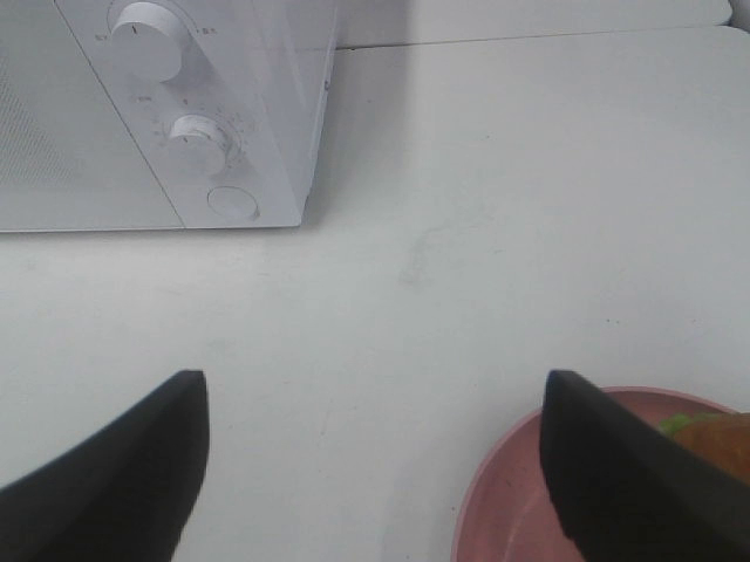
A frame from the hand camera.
From the fingertips, the distance to the pink plate at x=516, y=498 comes to 24 cm.
